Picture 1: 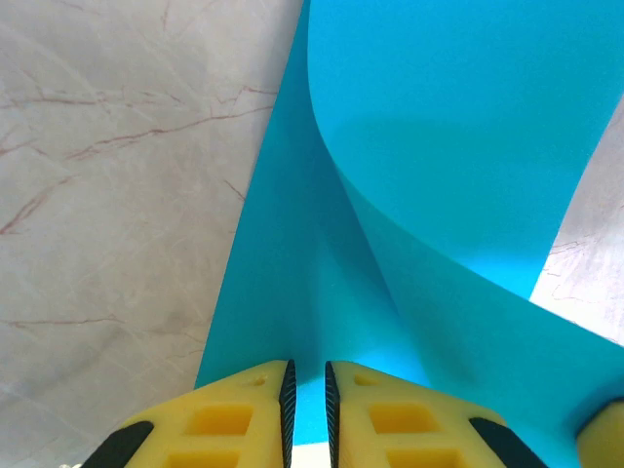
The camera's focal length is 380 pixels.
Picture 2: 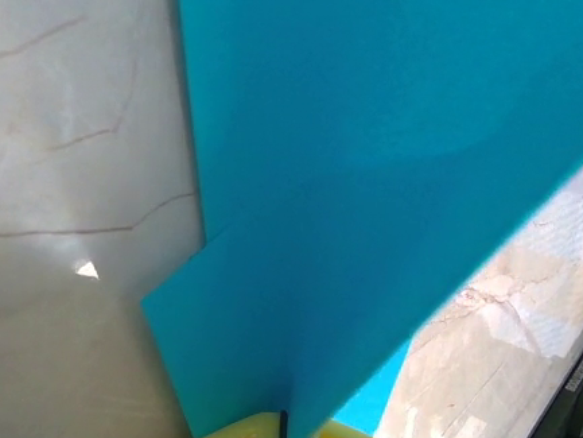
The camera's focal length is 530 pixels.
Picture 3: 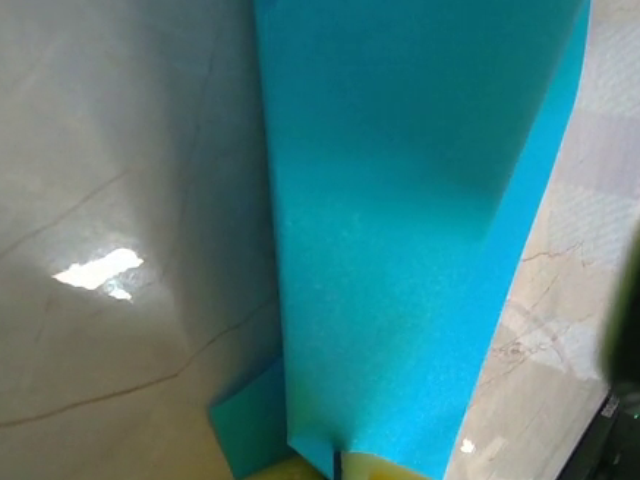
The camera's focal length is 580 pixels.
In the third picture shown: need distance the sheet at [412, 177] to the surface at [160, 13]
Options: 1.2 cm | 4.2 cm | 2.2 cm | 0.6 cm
4.2 cm
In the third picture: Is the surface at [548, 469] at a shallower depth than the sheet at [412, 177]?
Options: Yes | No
No
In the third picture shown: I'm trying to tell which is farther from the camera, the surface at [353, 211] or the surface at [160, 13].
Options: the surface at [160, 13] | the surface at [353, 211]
the surface at [353, 211]
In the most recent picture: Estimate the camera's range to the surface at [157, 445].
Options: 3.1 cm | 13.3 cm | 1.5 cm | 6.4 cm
6.4 cm
